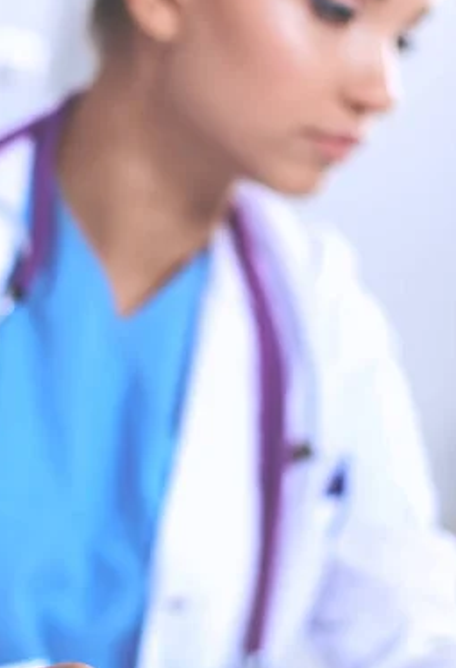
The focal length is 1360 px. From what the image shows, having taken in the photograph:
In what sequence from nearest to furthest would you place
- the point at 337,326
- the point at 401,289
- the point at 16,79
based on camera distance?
the point at 337,326 < the point at 16,79 < the point at 401,289

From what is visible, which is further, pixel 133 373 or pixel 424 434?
pixel 424 434

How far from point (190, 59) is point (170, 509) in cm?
27

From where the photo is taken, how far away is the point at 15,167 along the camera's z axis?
0.87 m

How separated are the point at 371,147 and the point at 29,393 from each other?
101cm

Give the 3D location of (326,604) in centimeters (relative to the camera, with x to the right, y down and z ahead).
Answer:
(7, 18, 91)

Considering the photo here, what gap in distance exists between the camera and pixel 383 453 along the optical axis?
0.91 metres

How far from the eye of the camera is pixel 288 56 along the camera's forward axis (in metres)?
0.80

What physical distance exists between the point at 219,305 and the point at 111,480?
0.49ft

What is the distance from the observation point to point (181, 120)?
861mm

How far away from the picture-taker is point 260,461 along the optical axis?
0.88 metres

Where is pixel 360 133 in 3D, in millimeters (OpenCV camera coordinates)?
(81, -123, 832)

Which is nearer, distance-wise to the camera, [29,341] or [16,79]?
[29,341]

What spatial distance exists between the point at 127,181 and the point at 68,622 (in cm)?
29

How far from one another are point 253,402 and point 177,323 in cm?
7

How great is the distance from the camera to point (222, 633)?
0.87 metres

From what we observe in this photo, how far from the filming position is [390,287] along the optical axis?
1.77 metres

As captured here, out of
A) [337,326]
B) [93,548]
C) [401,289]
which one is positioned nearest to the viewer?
[93,548]

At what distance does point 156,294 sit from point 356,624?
249 mm

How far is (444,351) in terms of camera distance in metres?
1.80

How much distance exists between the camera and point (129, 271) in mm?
902

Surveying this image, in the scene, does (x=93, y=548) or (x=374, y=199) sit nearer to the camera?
(x=93, y=548)

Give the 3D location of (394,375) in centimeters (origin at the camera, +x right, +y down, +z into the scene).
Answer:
(12, 3, 97)
